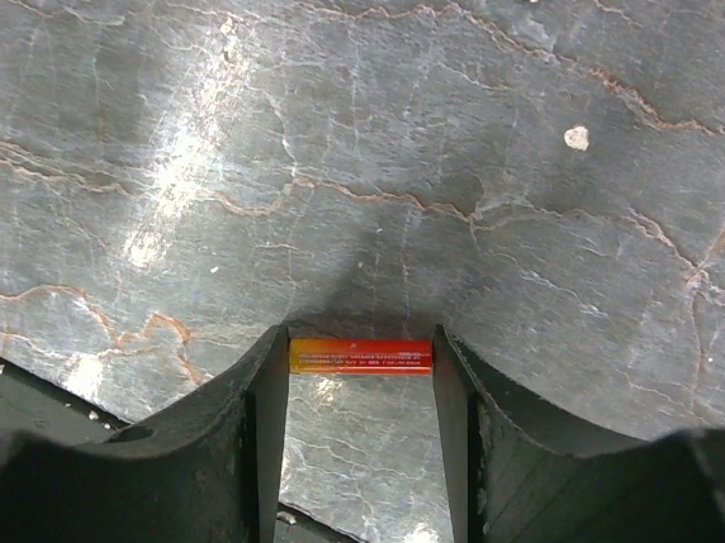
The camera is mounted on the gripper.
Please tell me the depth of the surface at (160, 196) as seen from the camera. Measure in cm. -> 14.3
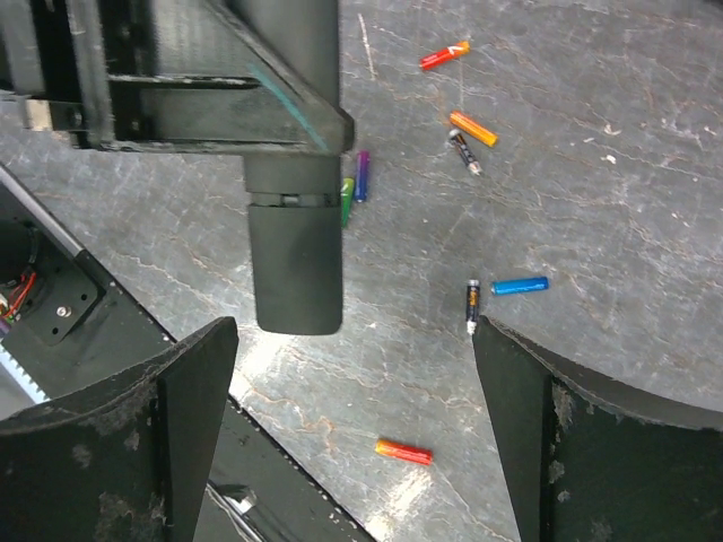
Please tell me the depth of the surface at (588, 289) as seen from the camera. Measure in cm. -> 34.1
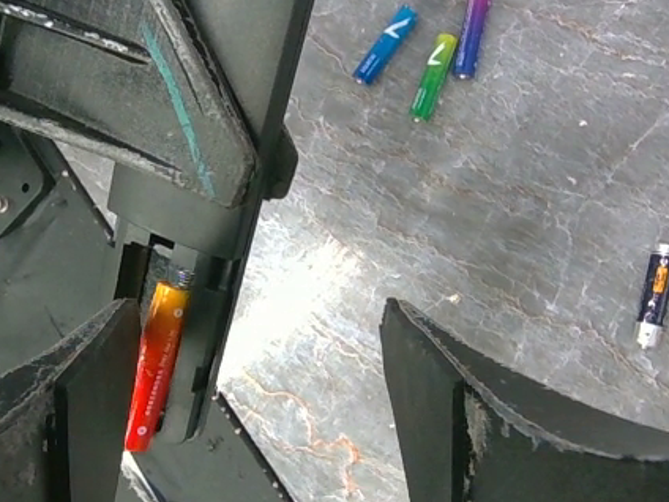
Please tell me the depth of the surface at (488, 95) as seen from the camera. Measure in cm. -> 29.9
